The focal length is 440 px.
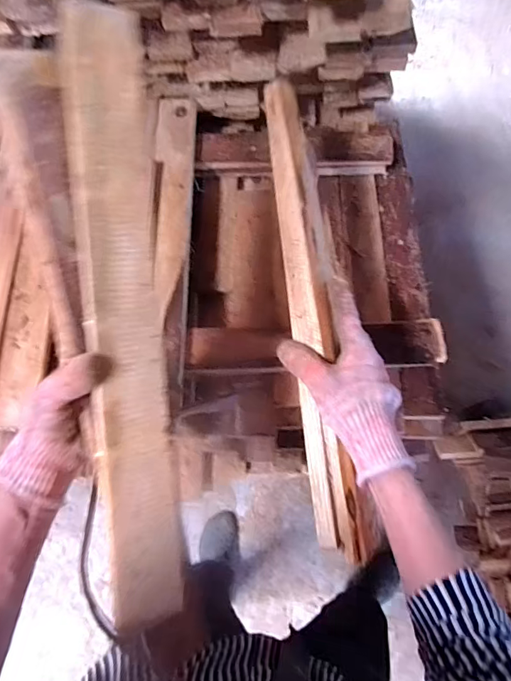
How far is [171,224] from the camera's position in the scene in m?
0.581

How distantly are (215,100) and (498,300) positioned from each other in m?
1.168

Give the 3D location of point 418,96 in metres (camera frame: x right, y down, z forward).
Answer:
(0.679, -1.018, 1.721)

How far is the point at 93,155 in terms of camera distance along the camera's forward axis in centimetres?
33.1

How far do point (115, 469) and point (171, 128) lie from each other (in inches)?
19.74

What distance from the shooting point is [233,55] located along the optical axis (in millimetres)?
599

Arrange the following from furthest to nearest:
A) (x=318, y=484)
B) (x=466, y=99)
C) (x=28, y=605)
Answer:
(x=466, y=99)
(x=28, y=605)
(x=318, y=484)

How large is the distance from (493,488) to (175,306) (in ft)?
2.698

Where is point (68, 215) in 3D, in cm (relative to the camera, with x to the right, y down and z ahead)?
(-14.5, -9.8, 33.9)

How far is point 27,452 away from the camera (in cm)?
37.4

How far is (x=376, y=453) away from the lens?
1.210 feet

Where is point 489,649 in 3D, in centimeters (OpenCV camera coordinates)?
(16.7, 21.9, 32.3)

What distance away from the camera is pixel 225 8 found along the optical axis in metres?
0.527

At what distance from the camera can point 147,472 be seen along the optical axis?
1.207 ft

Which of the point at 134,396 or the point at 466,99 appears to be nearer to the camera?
the point at 134,396

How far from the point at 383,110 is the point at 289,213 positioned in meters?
1.529

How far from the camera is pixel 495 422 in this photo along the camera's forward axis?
3.240 ft

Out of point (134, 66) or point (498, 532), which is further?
point (498, 532)

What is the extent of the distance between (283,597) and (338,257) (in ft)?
3.245

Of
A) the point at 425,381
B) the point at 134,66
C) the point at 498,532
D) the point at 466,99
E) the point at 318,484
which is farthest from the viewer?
the point at 466,99

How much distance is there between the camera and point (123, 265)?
1.131ft

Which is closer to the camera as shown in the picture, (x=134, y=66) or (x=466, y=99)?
(x=134, y=66)

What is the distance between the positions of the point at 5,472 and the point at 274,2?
0.601 m
